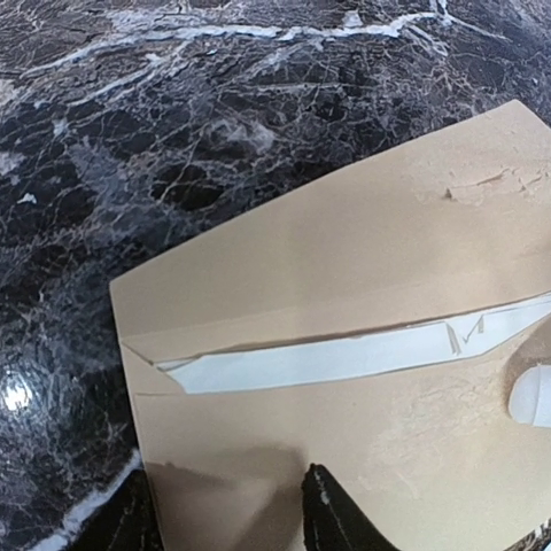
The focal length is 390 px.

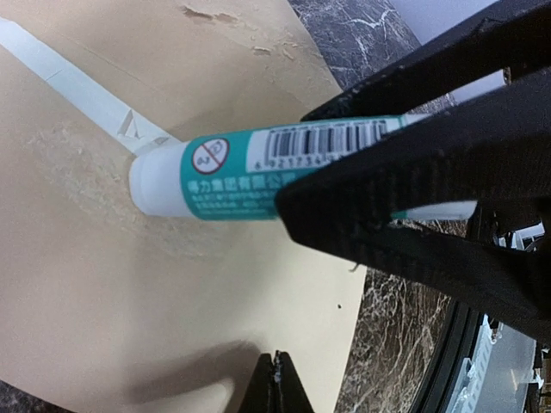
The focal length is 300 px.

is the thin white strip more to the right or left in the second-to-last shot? right
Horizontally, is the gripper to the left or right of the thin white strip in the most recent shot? right
